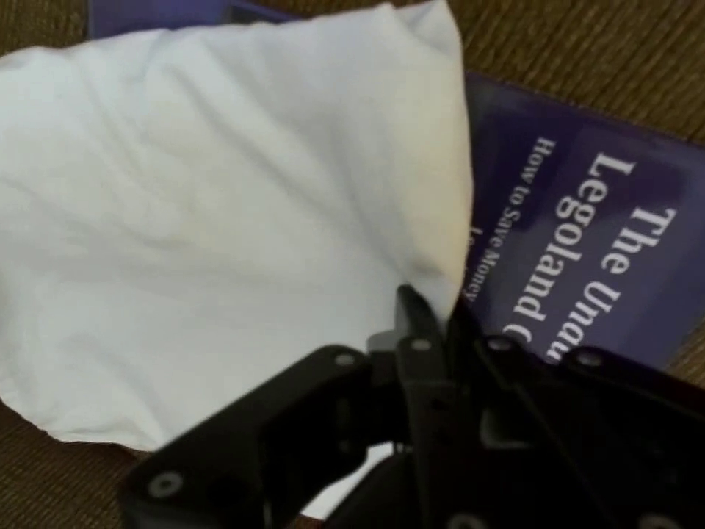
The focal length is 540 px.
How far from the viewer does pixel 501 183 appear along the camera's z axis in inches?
6.92

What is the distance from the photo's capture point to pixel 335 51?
0.154 meters

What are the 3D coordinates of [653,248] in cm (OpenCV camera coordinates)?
(9.2, -0.5, 17.1)

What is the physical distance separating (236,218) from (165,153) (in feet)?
0.105

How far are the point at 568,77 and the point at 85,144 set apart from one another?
0.157 meters

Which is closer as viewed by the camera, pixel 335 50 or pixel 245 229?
pixel 335 50

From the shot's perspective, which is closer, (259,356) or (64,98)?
(64,98)

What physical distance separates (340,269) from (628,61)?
0.105m

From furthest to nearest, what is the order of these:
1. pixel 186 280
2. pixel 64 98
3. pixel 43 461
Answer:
1. pixel 43 461
2. pixel 186 280
3. pixel 64 98

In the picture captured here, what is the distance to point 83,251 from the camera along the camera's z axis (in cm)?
20.8

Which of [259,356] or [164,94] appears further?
[259,356]

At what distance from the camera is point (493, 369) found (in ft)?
0.392

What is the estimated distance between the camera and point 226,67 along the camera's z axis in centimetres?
16.3

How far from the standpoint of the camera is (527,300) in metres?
0.191

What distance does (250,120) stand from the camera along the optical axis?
0.550ft

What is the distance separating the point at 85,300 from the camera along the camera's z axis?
0.218 meters

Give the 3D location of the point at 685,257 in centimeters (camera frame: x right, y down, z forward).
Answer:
(10.1, -0.2, 16.9)

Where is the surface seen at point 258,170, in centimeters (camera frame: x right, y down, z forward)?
(-3.1, -3.1, 17.6)

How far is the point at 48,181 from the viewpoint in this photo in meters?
0.192

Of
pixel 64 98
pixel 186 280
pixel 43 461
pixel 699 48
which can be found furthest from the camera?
pixel 43 461

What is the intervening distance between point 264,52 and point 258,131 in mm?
23

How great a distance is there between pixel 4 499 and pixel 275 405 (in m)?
0.275

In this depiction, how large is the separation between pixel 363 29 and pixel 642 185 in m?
0.094
